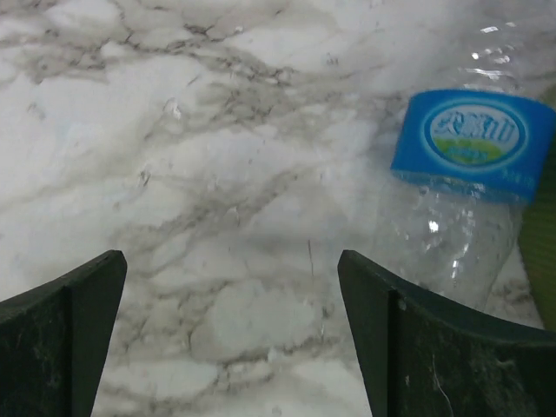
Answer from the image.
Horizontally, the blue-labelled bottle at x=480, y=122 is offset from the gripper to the right.
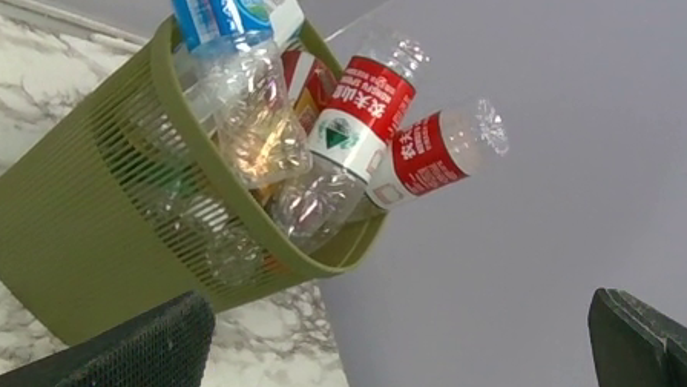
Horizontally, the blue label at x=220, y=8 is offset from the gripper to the left.
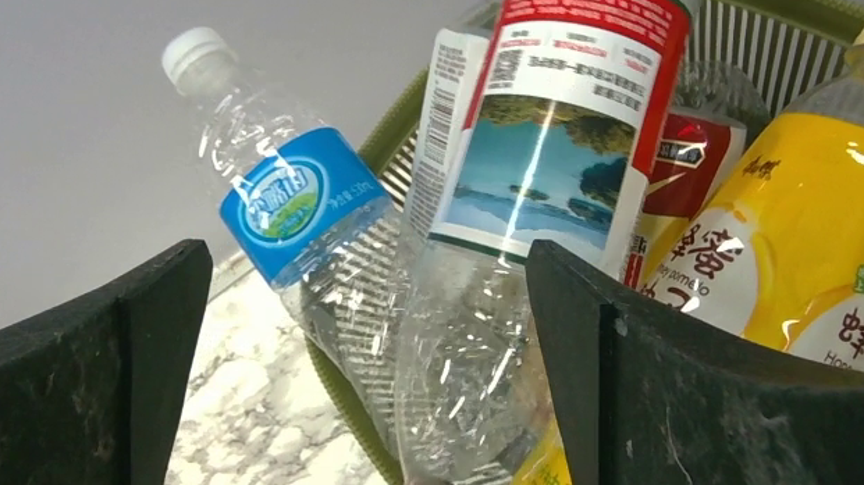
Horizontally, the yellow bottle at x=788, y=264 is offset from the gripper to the right.
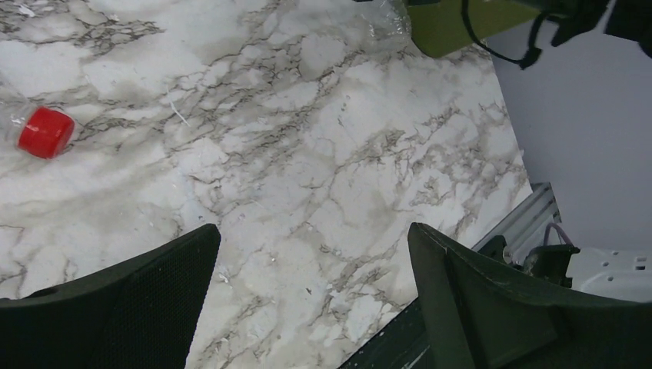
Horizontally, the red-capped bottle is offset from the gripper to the left.
